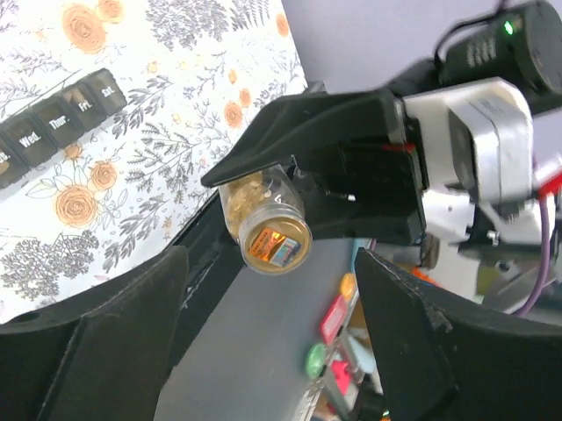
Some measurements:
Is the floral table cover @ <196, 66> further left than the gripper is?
Yes
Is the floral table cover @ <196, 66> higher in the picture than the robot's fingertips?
Yes.
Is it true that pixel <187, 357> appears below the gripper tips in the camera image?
Yes.
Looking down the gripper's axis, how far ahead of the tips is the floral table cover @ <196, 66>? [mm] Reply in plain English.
Counting only the direction the gripper points, the floral table cover @ <196, 66> is ahead of the jaw tips by 350 mm.
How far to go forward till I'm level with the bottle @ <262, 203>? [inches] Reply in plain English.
Projected onto the approach axis, the distance from the fingertips to the bottle @ <262, 203> comes to 1.9 in.
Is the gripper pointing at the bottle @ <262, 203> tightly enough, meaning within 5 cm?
Yes
